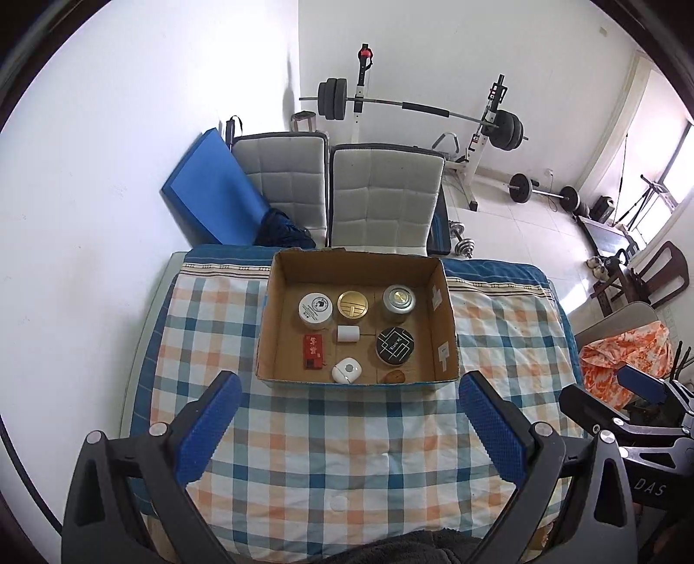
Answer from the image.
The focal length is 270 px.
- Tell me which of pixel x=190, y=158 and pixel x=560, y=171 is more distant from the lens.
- pixel x=560, y=171
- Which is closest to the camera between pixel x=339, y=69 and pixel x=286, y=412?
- pixel x=286, y=412
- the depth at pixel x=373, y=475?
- 0.406 m
